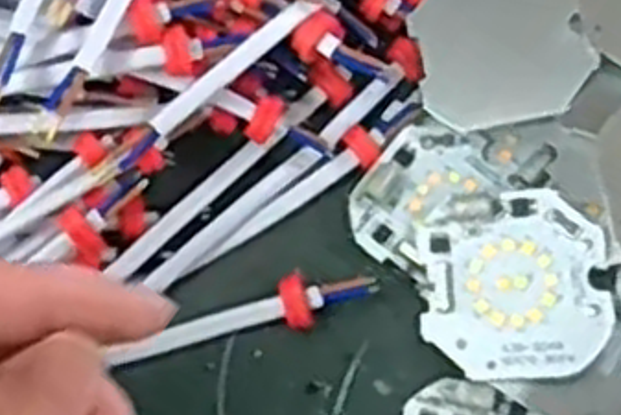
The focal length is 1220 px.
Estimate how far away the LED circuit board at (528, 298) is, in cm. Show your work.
Endpoints: (420, 291), (612, 292)
Real span ≈ 4.9 cm
Apparent span = √((612 - 420)² + (292 - 291)²) = 192 px
Distance from the camera = focal length · real span / apparent span = 1220 · 4.9 / 192 = 31.1 cm
